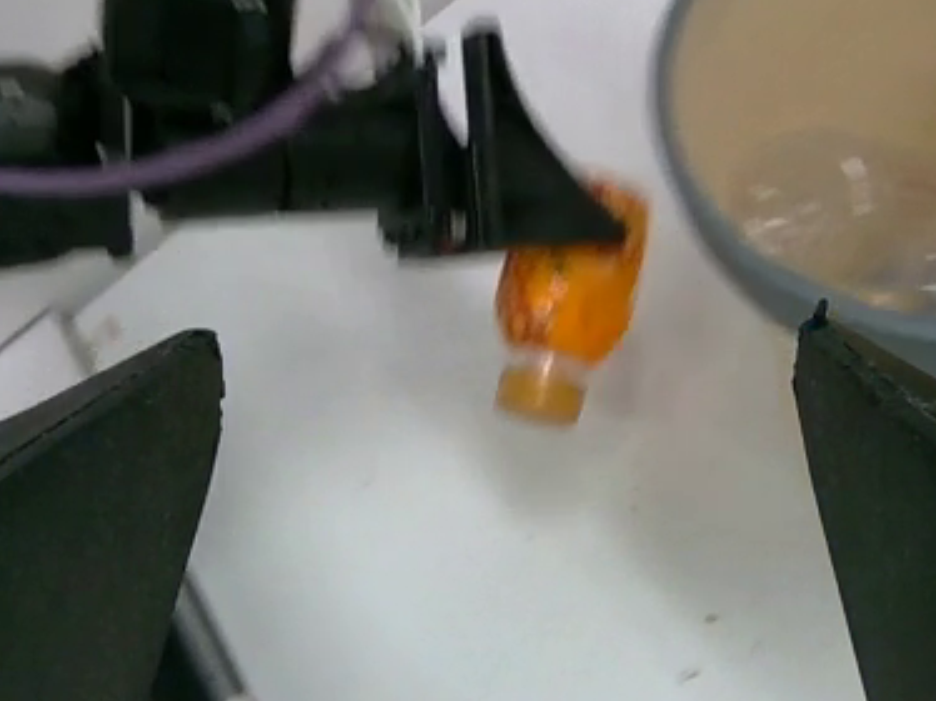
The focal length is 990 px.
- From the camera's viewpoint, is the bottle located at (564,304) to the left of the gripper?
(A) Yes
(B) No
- B
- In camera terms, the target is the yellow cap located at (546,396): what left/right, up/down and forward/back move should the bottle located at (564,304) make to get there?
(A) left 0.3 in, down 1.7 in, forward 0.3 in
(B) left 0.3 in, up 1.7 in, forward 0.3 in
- A
